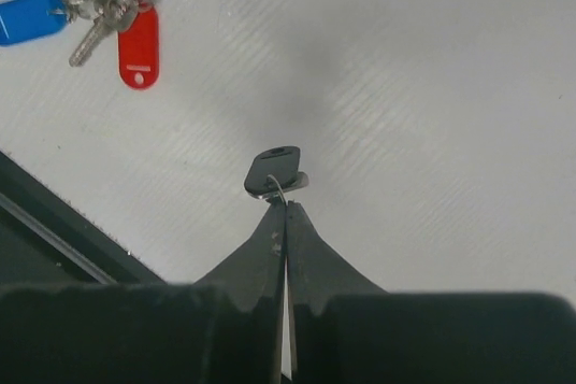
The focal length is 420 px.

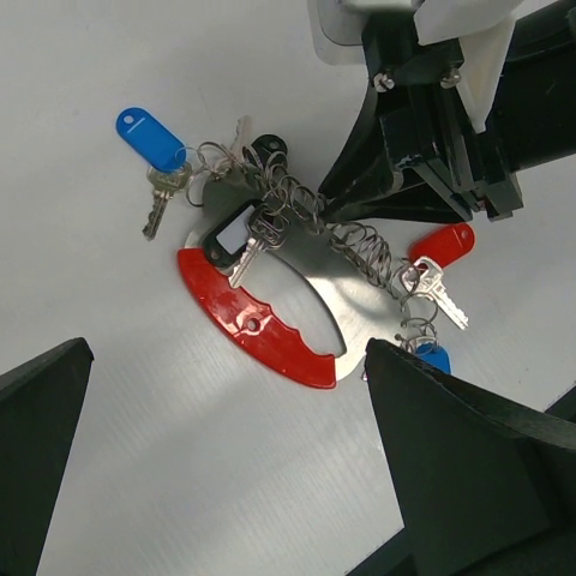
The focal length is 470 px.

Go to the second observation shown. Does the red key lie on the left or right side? right
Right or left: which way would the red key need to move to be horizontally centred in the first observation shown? right
